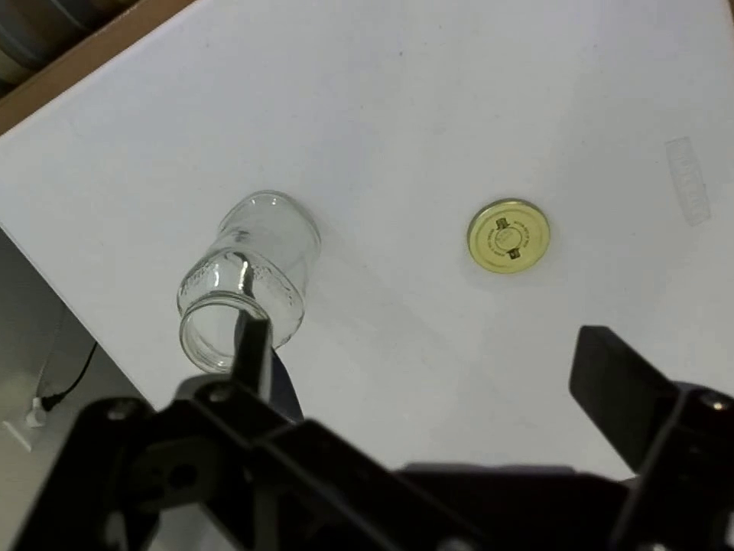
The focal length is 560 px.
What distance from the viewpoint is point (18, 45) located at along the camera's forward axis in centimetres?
48.2

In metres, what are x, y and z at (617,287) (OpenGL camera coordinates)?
(0.218, -0.010, -0.510)

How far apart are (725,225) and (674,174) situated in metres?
0.066

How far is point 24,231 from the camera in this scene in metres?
0.514

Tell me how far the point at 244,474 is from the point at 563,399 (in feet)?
1.718

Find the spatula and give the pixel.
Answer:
(284, 387)

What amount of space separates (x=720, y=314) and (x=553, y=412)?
172 mm

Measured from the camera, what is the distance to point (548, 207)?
1.561 ft

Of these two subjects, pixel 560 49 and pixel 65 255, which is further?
pixel 65 255

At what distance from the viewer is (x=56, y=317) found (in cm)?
105.0

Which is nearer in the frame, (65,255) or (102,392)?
(65,255)

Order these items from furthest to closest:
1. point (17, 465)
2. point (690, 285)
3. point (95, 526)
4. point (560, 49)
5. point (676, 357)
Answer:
point (17, 465) → point (676, 357) → point (690, 285) → point (560, 49) → point (95, 526)

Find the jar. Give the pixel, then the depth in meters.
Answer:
(284, 229), 0.451 meters

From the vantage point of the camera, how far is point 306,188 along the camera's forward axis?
476mm

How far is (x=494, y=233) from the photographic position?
18.79 inches

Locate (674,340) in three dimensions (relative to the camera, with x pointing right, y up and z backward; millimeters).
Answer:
(278, -59, -533)

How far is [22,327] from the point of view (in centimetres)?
97.2

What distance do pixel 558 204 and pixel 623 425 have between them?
36.1 centimetres

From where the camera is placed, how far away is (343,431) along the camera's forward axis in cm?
61.1
